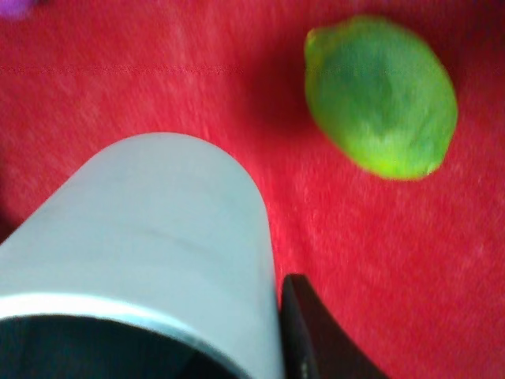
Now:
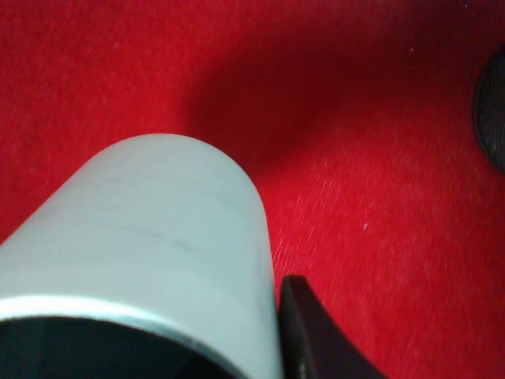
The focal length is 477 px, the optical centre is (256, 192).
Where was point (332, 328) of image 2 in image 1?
on the gripper
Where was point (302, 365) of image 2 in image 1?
on the gripper
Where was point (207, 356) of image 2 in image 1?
on the gripper
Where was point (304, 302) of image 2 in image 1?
on the gripper
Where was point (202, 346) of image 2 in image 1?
on the gripper
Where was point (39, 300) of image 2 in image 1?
on the gripper
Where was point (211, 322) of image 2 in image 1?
moved
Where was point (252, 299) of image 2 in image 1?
moved
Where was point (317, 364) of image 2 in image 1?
on the gripper
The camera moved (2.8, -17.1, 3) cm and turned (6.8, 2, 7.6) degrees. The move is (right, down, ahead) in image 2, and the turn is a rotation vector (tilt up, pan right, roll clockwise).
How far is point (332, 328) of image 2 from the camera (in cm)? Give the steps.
Match in image 1: it moves with the camera, so can't triangulate
Estimated depth ≈ 9.4 cm
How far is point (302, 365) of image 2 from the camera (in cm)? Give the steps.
Match in image 1: it moves with the camera, so can't triangulate
Estimated depth ≈ 9.0 cm
